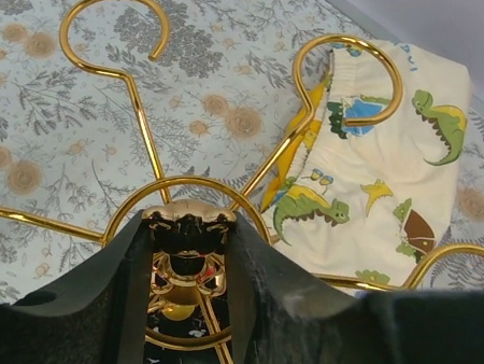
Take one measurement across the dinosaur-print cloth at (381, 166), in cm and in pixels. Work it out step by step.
Actual size: about 16.2 cm
Edges: (314, 137), (453, 197)
Size in pixels = sqrt((453 - 314)^2 + (197 - 137)^2) = 151 px
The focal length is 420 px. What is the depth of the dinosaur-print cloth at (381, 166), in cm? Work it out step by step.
Distance = focal length * actual size / size in pixels = 420 * 16.2 / 151 = 45.1 cm
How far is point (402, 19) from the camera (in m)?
0.572
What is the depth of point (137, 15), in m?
0.566
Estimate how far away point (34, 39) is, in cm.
54.1
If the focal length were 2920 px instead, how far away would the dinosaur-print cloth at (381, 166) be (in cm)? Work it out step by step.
Distance = focal length * actual size / size in pixels = 2920 * 16.2 / 151 = 313.3 cm
